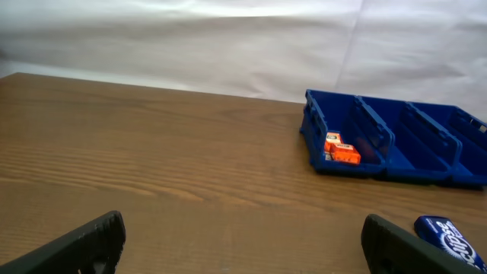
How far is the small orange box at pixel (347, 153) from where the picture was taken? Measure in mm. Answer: 372 millimeters.
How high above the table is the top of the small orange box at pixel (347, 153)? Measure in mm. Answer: 43 millimeters.
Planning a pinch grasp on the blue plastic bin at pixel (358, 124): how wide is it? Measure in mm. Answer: 161 millimeters.
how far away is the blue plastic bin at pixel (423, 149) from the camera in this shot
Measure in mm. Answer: 407 millimeters.
